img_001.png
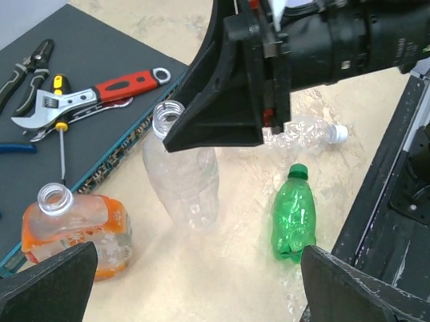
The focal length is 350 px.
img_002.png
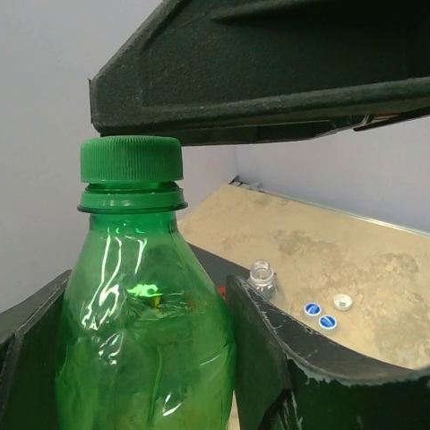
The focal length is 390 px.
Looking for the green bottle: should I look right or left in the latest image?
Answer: left
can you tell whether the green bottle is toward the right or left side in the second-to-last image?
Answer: right
